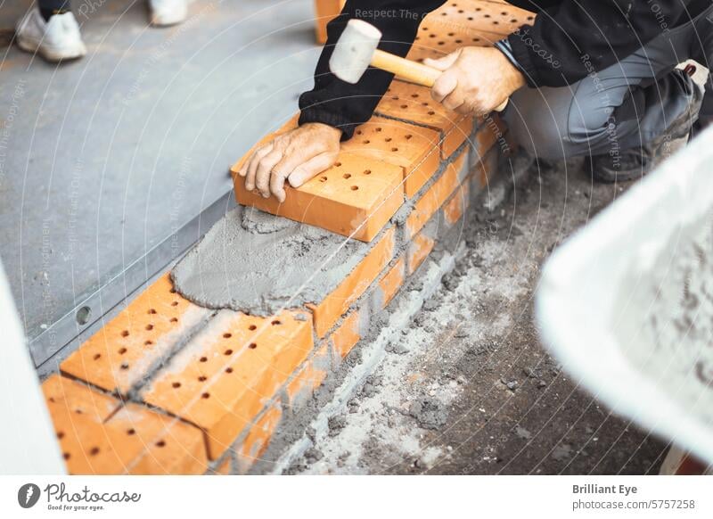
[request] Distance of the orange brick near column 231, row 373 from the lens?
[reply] About 160.6 cm
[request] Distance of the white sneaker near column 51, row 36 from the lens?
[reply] About 269.7 cm
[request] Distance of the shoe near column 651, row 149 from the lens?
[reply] About 223.7 cm
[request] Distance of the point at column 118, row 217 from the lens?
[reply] About 220.4 cm
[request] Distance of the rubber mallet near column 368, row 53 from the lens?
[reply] About 168.7 cm
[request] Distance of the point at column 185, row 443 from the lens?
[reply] About 154.2 cm
